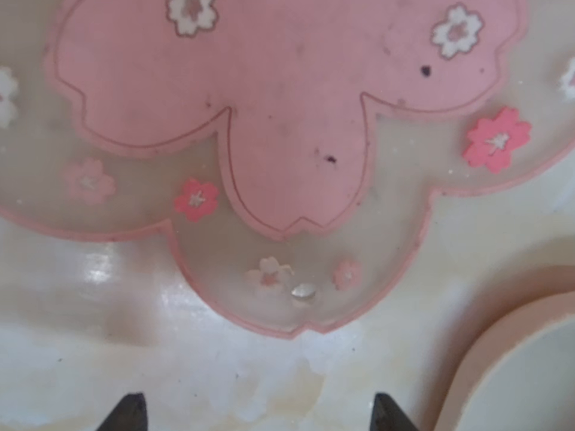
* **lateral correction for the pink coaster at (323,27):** Right.
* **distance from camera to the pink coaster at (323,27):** 0.09 metres.
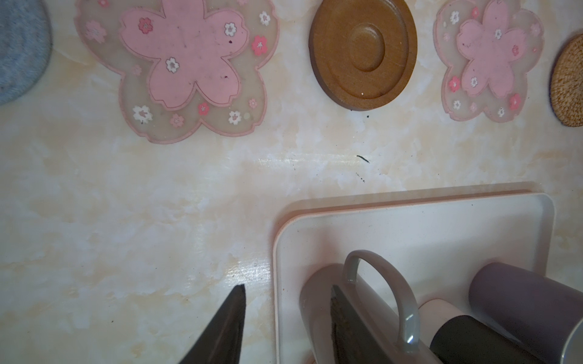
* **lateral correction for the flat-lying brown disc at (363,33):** Right.
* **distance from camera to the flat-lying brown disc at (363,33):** 0.20 metres.
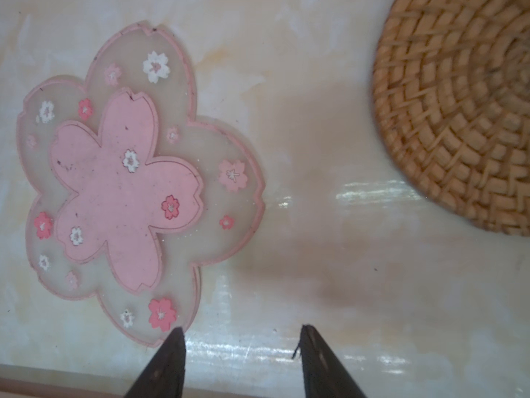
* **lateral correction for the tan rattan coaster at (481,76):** Right.
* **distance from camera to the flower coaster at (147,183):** 0.13 metres.
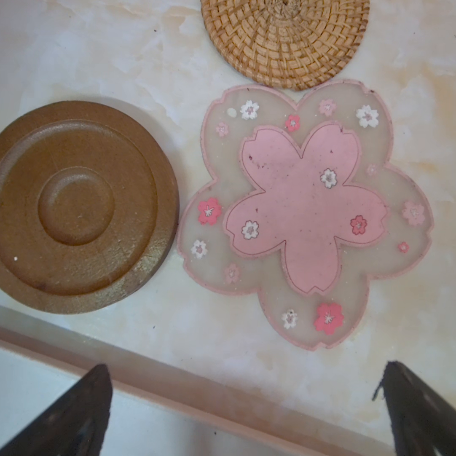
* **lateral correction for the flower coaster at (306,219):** Right.
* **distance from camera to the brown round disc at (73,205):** 0.16 metres.
